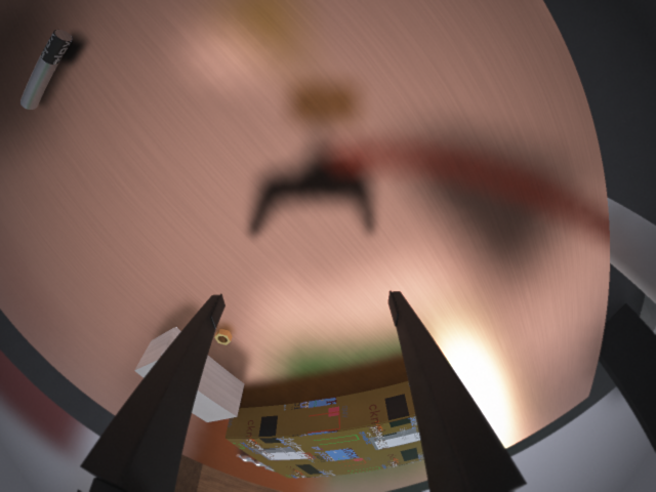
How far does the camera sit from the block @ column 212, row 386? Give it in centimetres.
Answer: ~16.6 cm
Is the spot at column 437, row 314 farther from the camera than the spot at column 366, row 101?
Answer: yes
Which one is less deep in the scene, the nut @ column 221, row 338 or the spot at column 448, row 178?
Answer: the spot at column 448, row 178
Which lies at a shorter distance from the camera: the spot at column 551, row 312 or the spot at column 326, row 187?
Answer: the spot at column 326, row 187
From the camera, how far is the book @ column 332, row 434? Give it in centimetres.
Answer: ~17.8 cm
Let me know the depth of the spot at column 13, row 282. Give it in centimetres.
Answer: ~15.5 cm
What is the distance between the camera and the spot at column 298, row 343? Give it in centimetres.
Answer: ~17.2 cm
